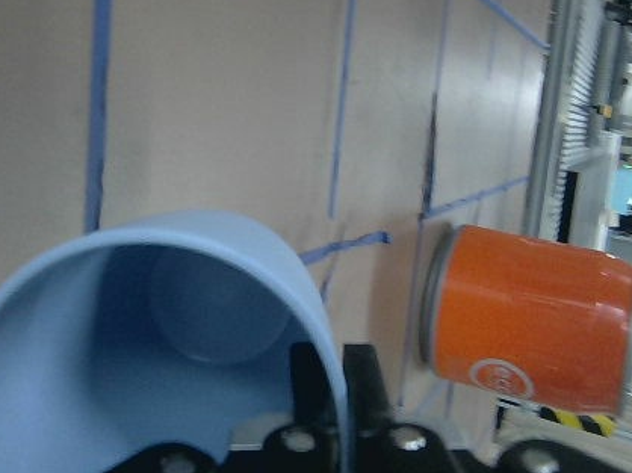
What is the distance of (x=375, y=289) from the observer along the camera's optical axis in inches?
24.48

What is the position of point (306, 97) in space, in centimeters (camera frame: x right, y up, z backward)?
(-0.6, 8.5, -42.9)

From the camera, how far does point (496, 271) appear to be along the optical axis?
0.744m

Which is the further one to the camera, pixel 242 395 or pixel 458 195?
pixel 458 195

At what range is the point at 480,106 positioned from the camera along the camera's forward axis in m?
0.841

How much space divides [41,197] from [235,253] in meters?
0.140

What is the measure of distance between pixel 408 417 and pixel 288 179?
31.4 cm

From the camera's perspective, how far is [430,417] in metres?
0.123

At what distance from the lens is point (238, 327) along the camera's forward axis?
9.30 inches

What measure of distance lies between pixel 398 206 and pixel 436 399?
15.25 inches

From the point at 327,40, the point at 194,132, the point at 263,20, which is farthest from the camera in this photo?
the point at 327,40

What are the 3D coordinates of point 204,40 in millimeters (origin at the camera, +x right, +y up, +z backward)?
(-52, 91, -323)

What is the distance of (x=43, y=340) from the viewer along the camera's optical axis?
6.85 inches

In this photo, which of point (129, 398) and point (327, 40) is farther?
point (327, 40)

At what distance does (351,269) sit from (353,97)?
5.43 inches

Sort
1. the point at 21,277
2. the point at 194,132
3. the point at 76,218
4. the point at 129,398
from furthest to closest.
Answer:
the point at 194,132 > the point at 76,218 > the point at 129,398 > the point at 21,277

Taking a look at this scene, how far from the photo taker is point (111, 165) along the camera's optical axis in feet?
0.928

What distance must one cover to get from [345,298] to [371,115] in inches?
5.62

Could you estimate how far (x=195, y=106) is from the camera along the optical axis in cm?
32.8

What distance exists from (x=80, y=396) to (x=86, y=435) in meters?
0.011

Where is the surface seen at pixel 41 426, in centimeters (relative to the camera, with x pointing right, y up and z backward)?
(-6.6, -4.6, -17.0)

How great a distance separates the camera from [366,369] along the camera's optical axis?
0.461 feet

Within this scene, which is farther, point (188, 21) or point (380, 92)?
point (380, 92)
